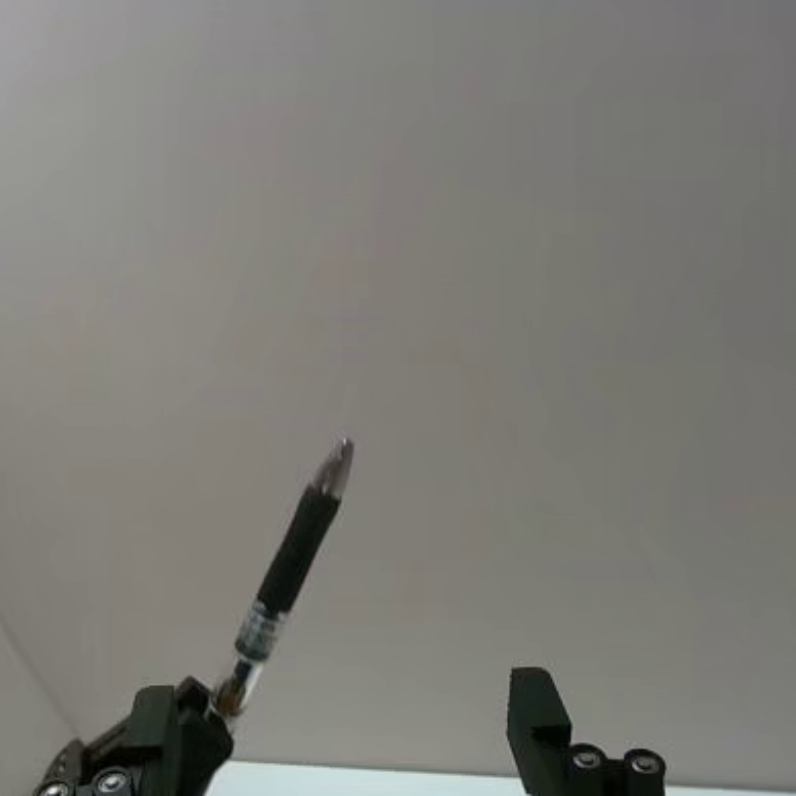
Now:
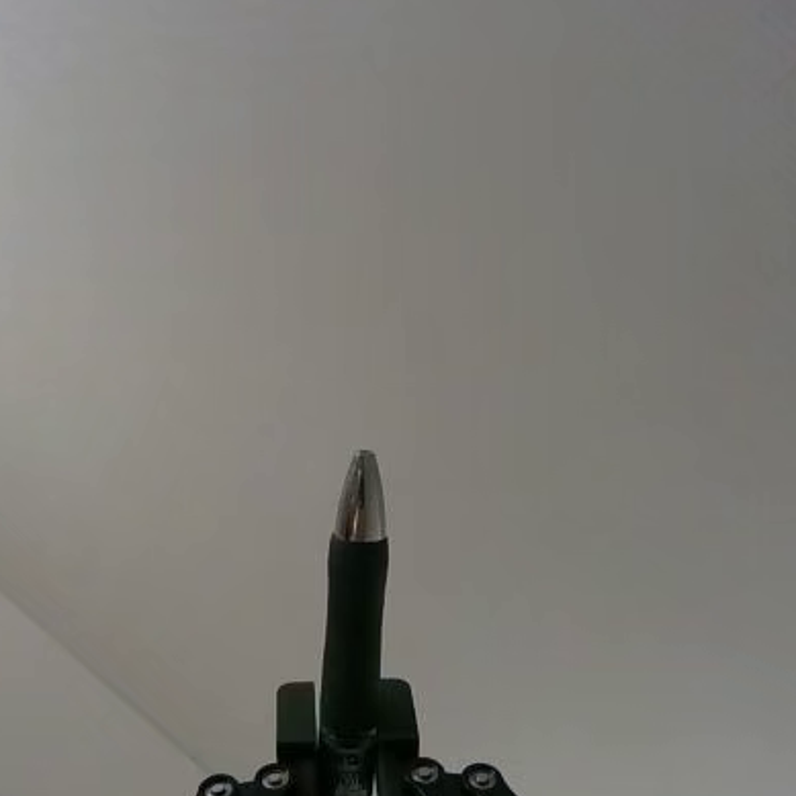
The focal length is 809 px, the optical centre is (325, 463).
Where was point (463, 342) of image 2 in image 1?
[404, 356]
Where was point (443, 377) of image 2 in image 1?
[376, 374]
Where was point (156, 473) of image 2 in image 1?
[89, 349]
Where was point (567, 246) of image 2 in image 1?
[510, 323]
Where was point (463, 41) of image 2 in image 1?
[500, 149]
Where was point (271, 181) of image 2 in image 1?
[307, 169]
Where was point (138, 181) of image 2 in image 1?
[191, 111]
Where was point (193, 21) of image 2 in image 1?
[301, 20]
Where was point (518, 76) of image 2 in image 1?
[528, 193]
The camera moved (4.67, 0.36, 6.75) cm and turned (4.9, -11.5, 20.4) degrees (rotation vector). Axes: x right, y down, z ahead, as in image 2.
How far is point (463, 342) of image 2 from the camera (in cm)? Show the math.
Same point in image 1: (404, 356)
Lens distortion: small
Corrected for the turn = (404, 356) rotated by (-4.9, 11.5, -20.4) degrees = (537, 371)
Parallax in x = 537 - 463 = 74 px
Pixels from centre = 537 - 325 = 212 px
Depth = (focal length * move right - pixels from centre * move ahead) / parallax = (809 * 4.67 - 212 * 6.75) / 74 = (3778.03 - 1431) / 74 = 2347.03 / 74 = 31.7 cm
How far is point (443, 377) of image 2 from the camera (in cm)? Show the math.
Same point in image 1: (376, 374)
Lens distortion: small
Corrected for the turn = (376, 374) rotated by (-4.9, 11.5, -20.4) degrees = (516, 399)
Parallax in x = 516 - 443 = 73 px
Pixels from centre = 516 - 325 = 191 px
Depth = (focal length * move right - pixels from centre * move ahead) / parallax = (809 * 4.67 - 191 * 6.75) / 73 = (3778.03 - 1289.25) / 73 = 2488.78 / 73 = 34.1 cm
